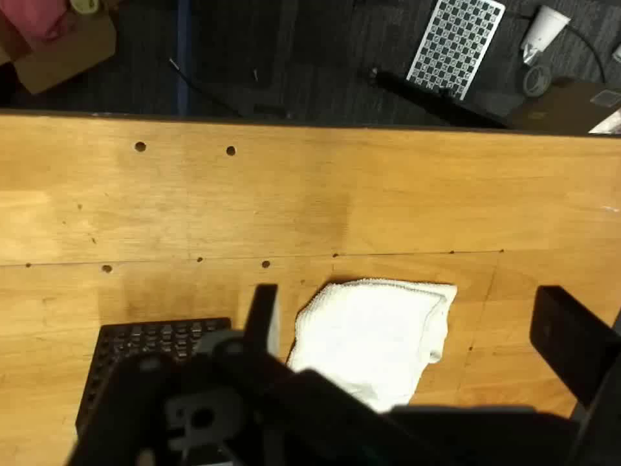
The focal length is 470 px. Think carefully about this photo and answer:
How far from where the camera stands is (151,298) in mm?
504

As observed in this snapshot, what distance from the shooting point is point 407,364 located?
613 mm

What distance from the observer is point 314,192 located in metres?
0.487

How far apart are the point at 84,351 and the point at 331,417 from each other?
508 mm

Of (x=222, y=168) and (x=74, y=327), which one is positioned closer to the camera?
(x=222, y=168)

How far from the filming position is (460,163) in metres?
0.508

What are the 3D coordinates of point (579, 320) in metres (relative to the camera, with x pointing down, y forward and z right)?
(0.024, 0.131, 0.075)

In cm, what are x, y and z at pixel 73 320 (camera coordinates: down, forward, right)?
(9.1, 49.7, -24.6)

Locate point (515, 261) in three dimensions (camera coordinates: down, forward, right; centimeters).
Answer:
(3.6, 59.0, 25.6)

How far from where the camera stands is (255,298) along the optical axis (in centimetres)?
14.1

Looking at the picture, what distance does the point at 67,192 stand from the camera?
17.17 inches

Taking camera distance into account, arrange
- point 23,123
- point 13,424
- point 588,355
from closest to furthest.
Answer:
point 588,355 < point 23,123 < point 13,424

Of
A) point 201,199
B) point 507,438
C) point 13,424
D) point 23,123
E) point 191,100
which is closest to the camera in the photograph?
point 507,438

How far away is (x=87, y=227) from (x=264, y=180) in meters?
0.173

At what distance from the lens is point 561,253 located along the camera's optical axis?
0.600 m

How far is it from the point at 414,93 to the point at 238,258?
84.4 cm

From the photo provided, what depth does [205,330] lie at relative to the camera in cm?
51.3

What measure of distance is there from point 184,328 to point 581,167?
0.483 metres

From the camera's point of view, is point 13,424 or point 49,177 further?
point 13,424

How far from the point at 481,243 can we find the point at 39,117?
475 mm

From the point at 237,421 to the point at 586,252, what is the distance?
0.618 metres

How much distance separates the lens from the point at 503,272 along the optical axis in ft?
1.948

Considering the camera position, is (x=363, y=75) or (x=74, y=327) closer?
(x=74, y=327)
